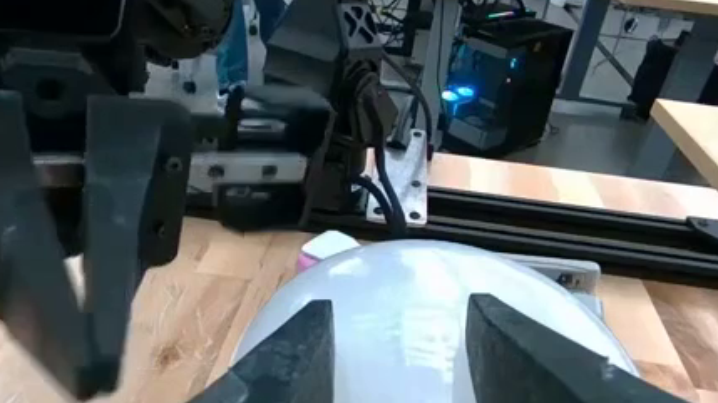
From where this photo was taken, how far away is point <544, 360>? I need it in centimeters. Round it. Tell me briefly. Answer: The camera sees point <544, 360> at a depth of 7 cm.
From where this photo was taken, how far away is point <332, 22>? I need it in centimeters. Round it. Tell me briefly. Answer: The camera sees point <332, 22> at a depth of 36 cm.
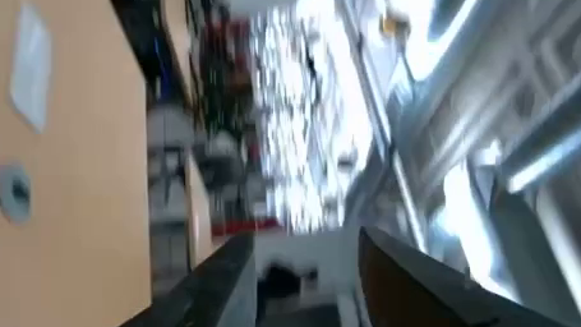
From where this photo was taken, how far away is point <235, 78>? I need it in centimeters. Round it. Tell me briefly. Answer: The camera sees point <235, 78> at a depth of 380 cm.
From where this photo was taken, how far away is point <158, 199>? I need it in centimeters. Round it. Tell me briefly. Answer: The camera sees point <158, 199> at a depth of 288 cm.
